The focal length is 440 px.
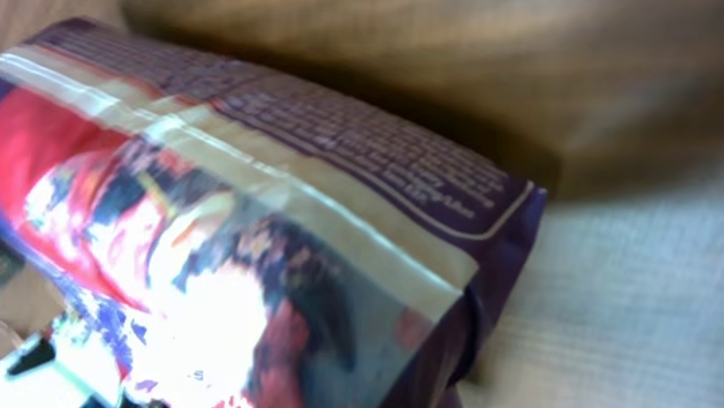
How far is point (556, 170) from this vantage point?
75 mm

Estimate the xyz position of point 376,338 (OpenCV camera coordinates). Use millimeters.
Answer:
(2, 18, 59)

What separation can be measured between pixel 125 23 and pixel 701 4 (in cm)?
13.2

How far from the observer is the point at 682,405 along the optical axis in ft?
0.307

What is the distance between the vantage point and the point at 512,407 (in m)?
0.135

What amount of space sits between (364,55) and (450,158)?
0.087ft

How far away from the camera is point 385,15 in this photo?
0.075 m

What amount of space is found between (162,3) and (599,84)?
0.329 feet

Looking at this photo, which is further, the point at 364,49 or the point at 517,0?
the point at 364,49

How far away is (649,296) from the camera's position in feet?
0.265

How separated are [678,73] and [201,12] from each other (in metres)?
0.094

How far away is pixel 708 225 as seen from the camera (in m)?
0.067

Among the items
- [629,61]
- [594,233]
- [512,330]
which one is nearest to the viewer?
[629,61]

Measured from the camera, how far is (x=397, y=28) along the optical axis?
0.075 m

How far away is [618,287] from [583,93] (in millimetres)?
40

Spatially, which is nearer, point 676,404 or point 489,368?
point 676,404

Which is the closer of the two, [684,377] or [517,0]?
[517,0]

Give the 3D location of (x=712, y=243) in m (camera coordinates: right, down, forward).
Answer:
(0.054, 0.006, 0.068)

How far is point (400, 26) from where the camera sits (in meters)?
0.074

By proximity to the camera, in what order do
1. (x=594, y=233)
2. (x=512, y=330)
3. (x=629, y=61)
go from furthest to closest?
(x=512, y=330)
(x=594, y=233)
(x=629, y=61)

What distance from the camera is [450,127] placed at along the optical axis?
82 millimetres

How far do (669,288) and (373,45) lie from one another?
6.8 centimetres

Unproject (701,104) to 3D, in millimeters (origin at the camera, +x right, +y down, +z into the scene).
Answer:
(44, -13, 57)
